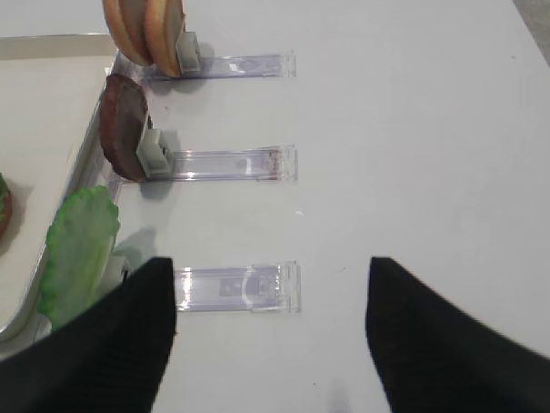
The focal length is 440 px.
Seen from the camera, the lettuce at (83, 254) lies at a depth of 10.1 in.
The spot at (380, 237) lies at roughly 13.4 in from the camera.
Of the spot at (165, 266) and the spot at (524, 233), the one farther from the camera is the spot at (524, 233).
